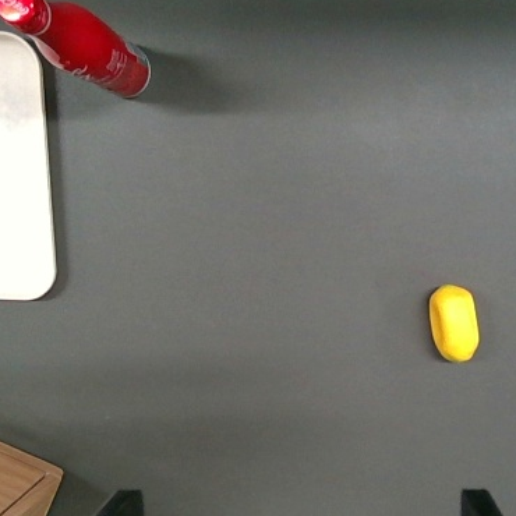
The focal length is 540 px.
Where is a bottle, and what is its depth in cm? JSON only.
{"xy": [77, 42], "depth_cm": 41.0}
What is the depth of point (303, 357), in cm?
59.5
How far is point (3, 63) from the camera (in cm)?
53.5
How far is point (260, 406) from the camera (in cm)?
60.5
